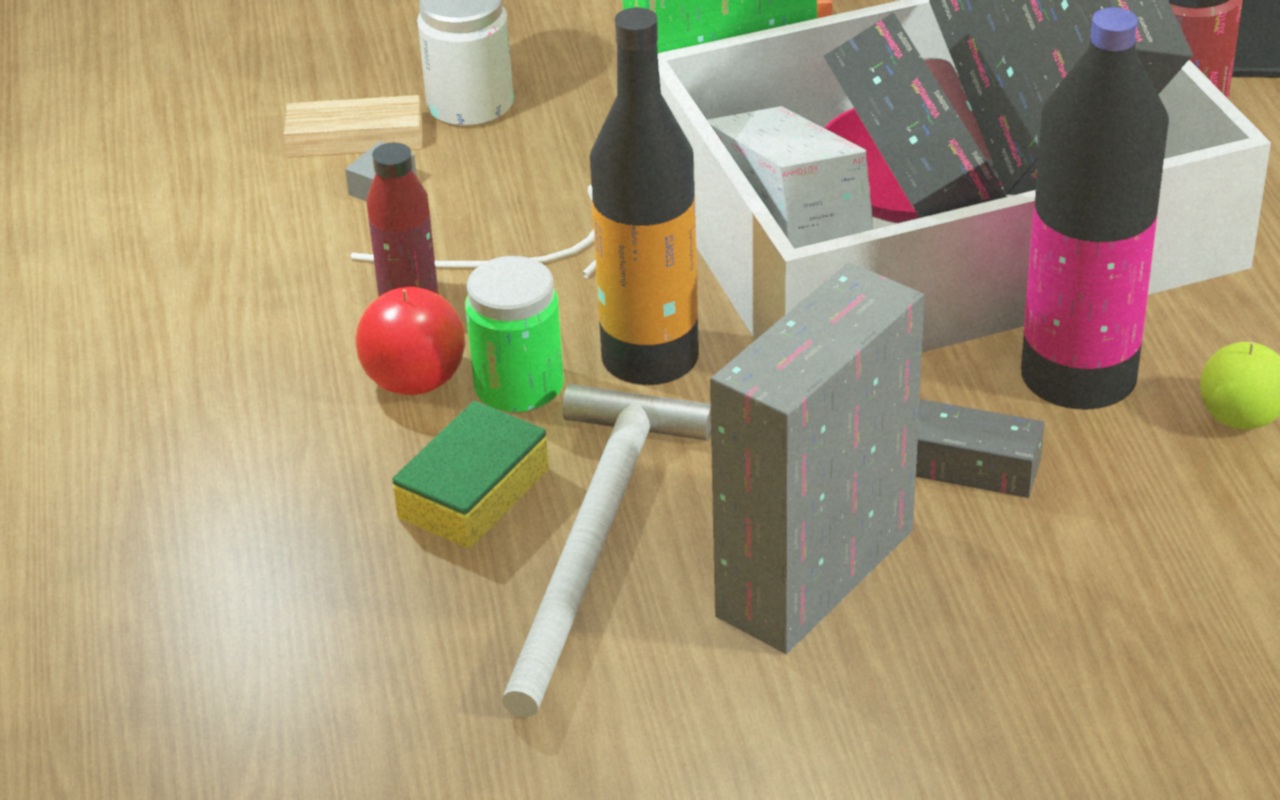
(1) Quick one: is the box near (912, 121) under 0.1 feet wide? Answer yes or no.
Solution: no
(2) Need to know how long the jar near (514, 334) is before moving on.
Solution: roughly 0.4 feet
(3) Estimate how far the hammer near (594, 520) lies from the jar near (514, 334) in the physical scene.
Solution: roughly 0.5 feet
(4) How far should the jaws open to grab the jar near (514, 334)?
Solution: roughly 0.2 feet
(5) Between the bottle near (644, 220) and the box near (912, 121), what's the distance?
Solution: roughly 0.8 feet
